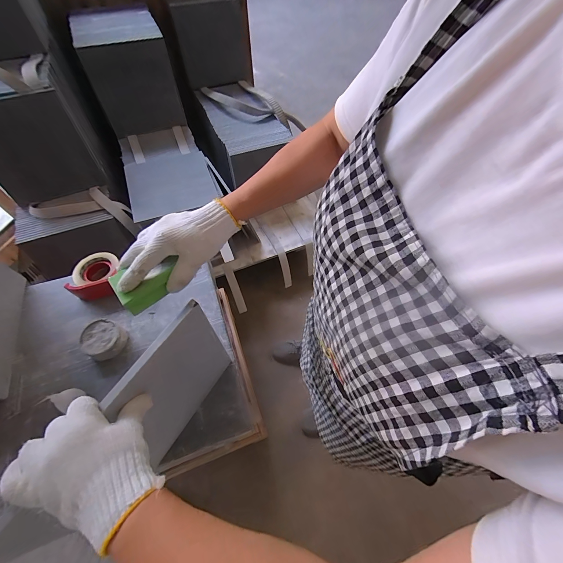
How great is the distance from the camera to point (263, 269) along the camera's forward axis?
51.08 inches

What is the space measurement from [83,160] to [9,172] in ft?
0.708

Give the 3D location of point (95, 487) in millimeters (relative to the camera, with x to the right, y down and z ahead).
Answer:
(-162, 179, 236)

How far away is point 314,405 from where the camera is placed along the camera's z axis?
2.003 ft

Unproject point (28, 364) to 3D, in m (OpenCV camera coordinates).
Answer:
(-0.558, 0.182, 0.599)

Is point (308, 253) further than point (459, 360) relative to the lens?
Yes

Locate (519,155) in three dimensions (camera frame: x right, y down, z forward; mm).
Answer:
(118, -62, 135)

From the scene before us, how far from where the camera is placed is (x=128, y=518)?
0.220 meters

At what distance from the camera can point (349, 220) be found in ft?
0.658

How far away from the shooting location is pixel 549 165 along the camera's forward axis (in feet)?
0.405

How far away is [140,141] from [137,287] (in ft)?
3.717

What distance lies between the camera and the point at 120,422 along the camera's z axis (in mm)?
288

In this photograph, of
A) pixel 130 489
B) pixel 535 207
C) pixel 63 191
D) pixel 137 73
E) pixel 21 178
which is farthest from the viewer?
pixel 137 73

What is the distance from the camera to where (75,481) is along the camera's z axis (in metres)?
0.239

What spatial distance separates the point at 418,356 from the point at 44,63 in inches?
53.95

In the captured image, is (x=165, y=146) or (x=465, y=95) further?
(x=165, y=146)

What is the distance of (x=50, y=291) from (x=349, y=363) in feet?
2.699

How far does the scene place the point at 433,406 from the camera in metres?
0.144

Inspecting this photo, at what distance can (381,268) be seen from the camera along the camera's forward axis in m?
0.171

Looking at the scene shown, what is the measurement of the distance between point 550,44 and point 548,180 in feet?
0.213

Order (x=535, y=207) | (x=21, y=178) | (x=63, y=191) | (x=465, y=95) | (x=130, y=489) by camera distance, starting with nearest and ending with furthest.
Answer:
1. (x=535, y=207)
2. (x=465, y=95)
3. (x=130, y=489)
4. (x=21, y=178)
5. (x=63, y=191)

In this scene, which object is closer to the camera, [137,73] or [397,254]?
[397,254]

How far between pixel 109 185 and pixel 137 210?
0.845ft
